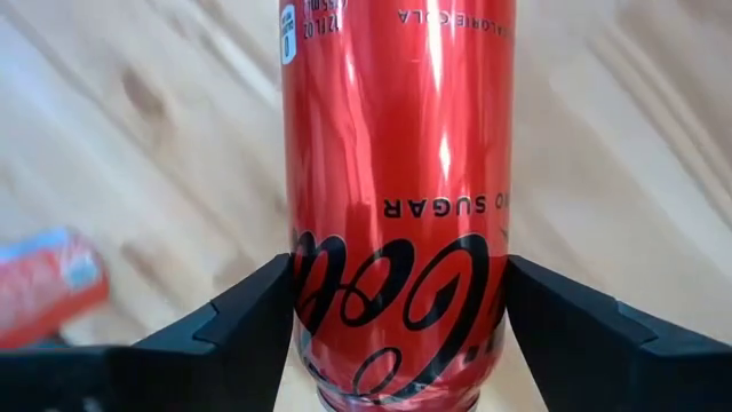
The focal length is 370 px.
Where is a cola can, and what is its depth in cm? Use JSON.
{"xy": [397, 64], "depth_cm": 7.5}
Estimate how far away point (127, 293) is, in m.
0.294
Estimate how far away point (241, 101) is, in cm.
20.1
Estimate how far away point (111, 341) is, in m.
0.327
